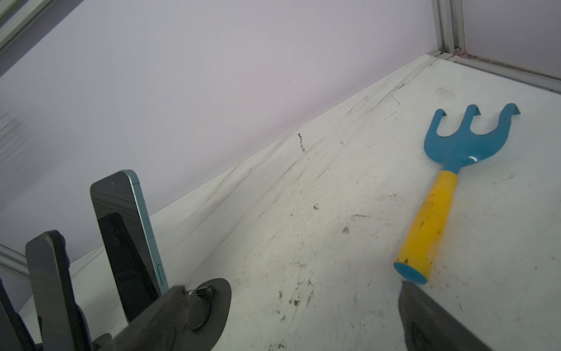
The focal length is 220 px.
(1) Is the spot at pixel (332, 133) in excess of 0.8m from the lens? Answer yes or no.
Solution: no
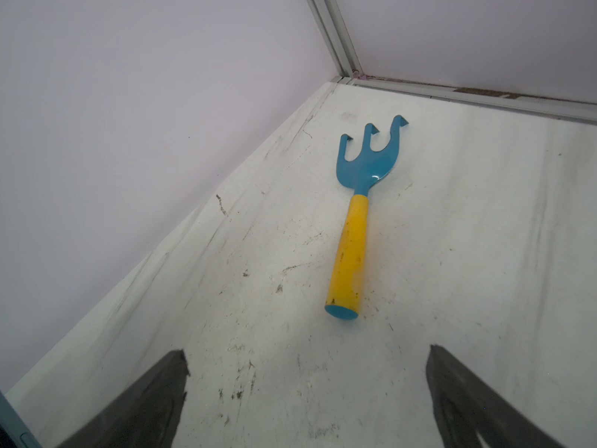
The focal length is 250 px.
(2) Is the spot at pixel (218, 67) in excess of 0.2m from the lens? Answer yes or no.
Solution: yes
